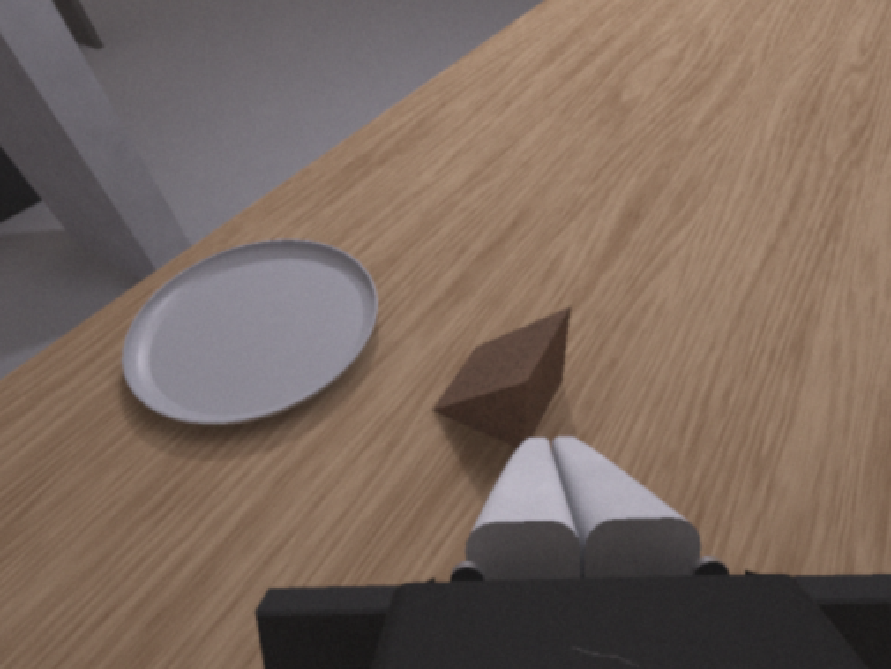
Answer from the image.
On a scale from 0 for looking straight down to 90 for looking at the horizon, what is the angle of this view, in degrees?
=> 42
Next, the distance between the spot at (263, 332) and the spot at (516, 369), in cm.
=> 19
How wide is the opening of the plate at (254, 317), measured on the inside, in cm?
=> 16
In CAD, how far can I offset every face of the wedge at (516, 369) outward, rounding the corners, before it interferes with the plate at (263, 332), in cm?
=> 6
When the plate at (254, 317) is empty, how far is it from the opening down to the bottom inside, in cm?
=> 1
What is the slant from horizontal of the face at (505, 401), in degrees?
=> 90
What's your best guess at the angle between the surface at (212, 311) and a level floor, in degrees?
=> 0
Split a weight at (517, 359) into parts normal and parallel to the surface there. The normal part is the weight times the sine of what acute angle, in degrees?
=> 43
